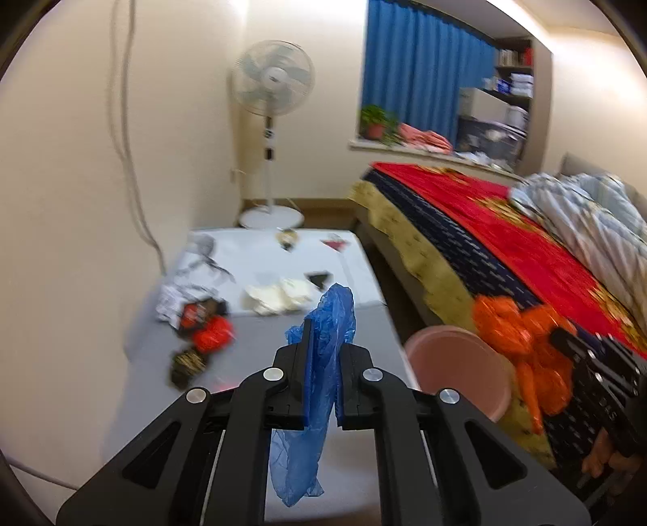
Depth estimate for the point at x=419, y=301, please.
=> Around 0.756 m
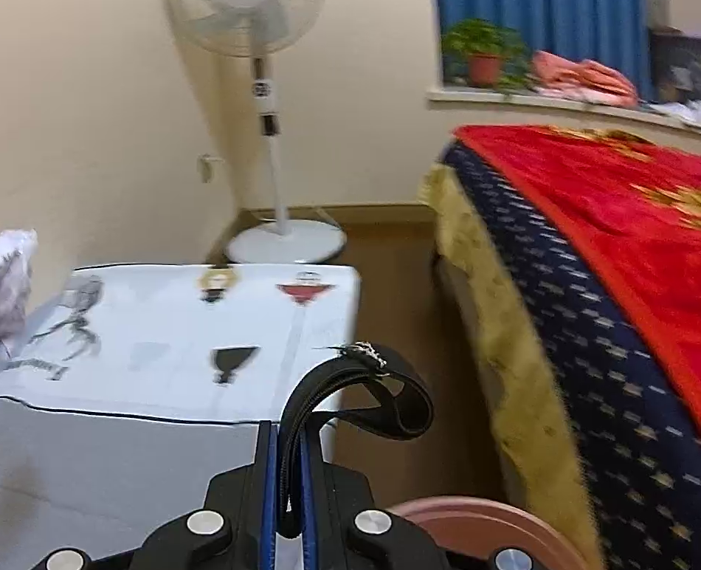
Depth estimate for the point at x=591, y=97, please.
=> Around 1.437 m
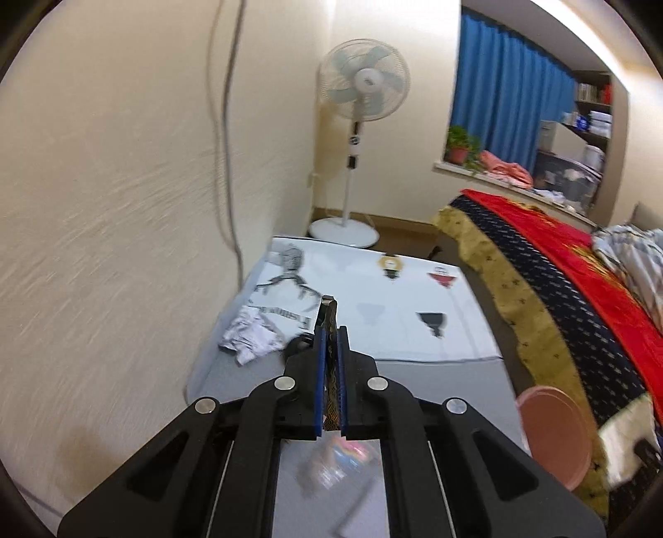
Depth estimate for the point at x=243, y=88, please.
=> Around 0.274 m
